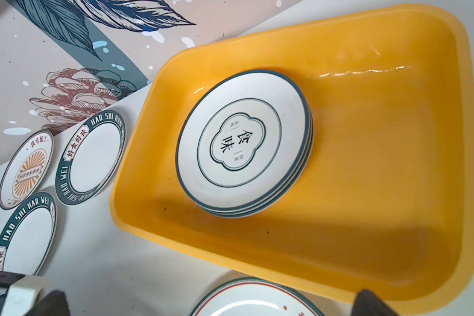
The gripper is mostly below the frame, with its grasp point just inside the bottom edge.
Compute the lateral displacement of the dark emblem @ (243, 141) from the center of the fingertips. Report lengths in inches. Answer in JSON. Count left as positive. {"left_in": -1.7}
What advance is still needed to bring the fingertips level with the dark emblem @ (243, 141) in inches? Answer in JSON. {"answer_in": 10.0}
